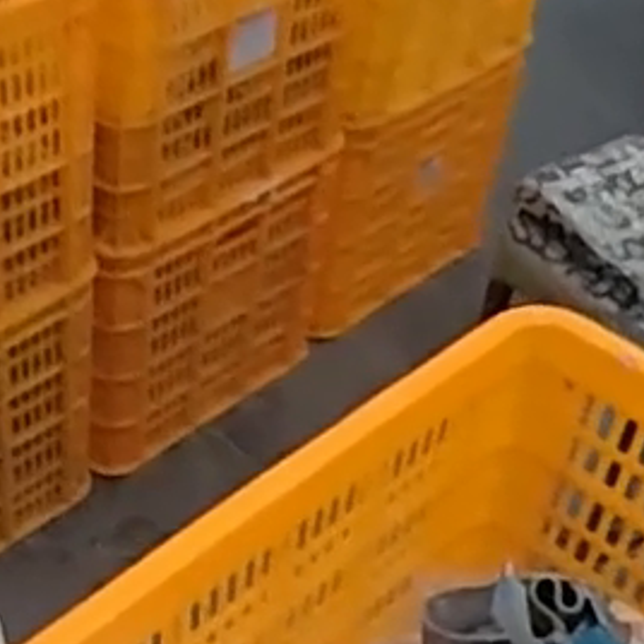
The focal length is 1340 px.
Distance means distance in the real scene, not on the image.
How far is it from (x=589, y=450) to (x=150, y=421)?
90.9 centimetres

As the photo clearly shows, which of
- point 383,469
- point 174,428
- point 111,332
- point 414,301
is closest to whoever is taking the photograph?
point 383,469

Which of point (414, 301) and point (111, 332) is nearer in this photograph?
point (111, 332)

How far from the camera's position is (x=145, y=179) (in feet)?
4.966

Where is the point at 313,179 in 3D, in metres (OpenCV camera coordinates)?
(-0.013, -0.188, 1.797)

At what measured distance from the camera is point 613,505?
38.92 inches

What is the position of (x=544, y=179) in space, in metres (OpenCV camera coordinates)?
(0.228, -0.147, 1.447)

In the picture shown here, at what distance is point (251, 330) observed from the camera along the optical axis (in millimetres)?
1875

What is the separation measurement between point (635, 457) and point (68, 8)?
674mm

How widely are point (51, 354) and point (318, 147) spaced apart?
18.16 inches

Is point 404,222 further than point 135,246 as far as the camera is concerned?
Yes

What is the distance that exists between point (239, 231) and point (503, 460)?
76.7cm

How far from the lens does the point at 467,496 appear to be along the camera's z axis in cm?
103.4

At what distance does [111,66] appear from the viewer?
1.389 meters

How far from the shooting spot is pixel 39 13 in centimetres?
125.0

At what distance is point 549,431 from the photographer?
1009 mm

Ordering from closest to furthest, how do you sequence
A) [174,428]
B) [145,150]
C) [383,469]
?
[383,469] → [145,150] → [174,428]

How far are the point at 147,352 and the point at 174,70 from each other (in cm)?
39.9

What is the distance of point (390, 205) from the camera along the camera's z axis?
2.054 metres

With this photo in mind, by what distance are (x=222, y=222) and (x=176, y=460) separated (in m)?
0.400

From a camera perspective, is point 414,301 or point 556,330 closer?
point 556,330

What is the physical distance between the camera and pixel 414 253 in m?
2.193

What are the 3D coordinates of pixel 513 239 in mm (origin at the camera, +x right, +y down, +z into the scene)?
(195, -85, 1435)
